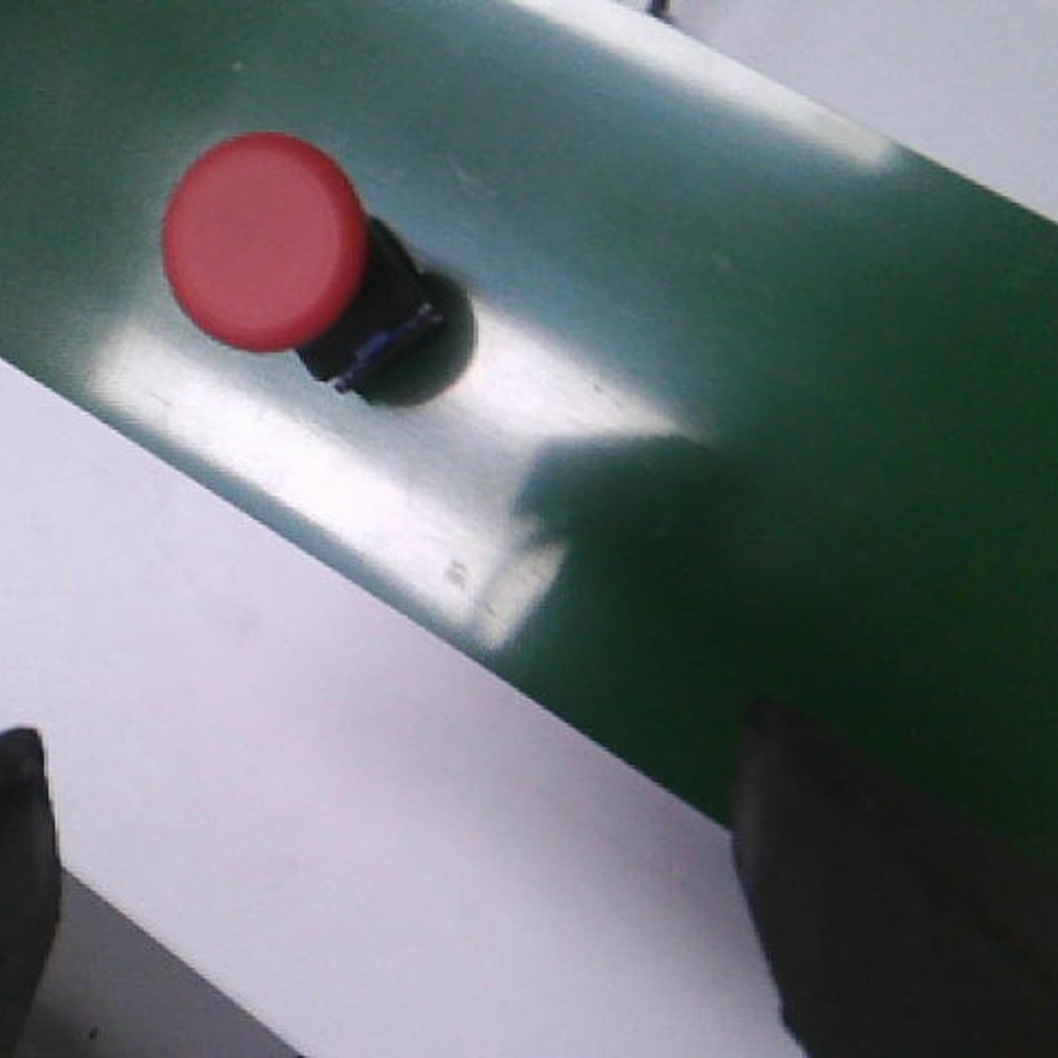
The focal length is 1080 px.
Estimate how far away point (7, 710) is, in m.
0.36
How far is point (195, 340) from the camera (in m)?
0.27
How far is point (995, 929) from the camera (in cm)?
7.2
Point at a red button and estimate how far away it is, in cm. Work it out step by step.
Location: (265, 221)
Endpoints: (265, 133), (265, 349)
Size in the image = 349 − 133 = 216 px
Physical size ≈ 3.7 cm
Depth = focal length × physical size ÷ size in the image = 1080 × 3.7 ÷ 216 = 18.5 cm
